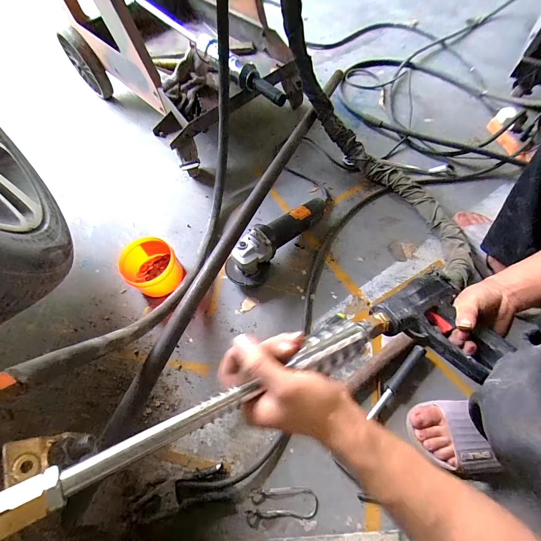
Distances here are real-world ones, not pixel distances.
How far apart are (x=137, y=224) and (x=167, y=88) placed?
0.329m

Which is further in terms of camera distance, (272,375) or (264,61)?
(264,61)

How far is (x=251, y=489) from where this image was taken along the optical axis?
451mm

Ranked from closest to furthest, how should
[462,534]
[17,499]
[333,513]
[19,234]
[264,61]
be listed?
[17,499], [462,534], [19,234], [333,513], [264,61]

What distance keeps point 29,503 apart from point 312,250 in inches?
22.33

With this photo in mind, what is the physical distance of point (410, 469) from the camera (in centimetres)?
23.1

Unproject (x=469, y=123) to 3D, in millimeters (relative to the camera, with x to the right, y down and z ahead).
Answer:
(522, -384, 725)

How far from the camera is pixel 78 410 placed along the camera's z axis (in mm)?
493

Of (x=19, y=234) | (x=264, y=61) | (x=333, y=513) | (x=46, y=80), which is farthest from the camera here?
(x=46, y=80)

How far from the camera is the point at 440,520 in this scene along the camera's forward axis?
21.4cm

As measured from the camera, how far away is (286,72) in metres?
0.665

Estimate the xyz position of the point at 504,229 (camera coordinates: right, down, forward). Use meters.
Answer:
(0.398, -0.069, 0.472)

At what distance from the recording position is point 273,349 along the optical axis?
247mm

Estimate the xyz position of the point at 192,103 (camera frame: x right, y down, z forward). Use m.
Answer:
(-0.179, -0.384, 0.638)

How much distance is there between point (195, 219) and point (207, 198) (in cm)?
6.6

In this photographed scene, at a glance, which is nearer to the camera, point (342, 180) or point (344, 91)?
point (342, 180)

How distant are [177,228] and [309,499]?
1.965 ft

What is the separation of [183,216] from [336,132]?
1.408ft

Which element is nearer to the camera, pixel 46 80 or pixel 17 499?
pixel 17 499

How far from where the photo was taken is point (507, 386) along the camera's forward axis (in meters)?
0.204

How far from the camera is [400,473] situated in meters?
0.224

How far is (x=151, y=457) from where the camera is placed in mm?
476

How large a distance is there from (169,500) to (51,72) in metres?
1.078
